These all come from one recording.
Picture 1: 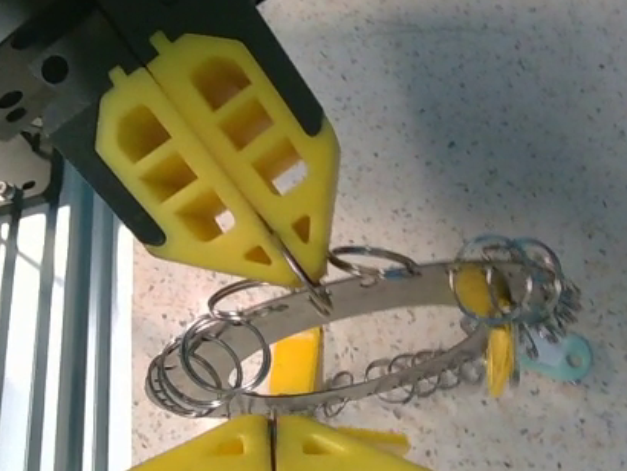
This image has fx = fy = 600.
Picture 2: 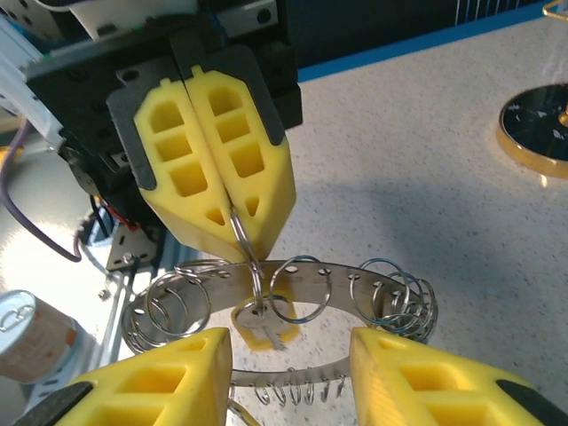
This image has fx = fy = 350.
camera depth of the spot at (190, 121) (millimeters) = 114
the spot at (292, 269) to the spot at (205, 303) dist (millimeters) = 32
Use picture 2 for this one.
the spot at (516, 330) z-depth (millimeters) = 282
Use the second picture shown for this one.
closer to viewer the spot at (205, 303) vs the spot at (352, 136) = spot at (205, 303)
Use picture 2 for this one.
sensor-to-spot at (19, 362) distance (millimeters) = 322
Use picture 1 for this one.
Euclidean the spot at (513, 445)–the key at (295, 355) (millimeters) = 101
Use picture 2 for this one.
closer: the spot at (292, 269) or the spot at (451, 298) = spot at (292, 269)
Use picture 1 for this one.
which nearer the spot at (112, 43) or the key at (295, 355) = spot at (112, 43)
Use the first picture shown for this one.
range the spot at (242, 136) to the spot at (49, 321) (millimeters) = 265
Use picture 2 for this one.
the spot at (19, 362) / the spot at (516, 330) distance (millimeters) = 441
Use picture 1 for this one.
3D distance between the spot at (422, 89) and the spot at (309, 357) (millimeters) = 164
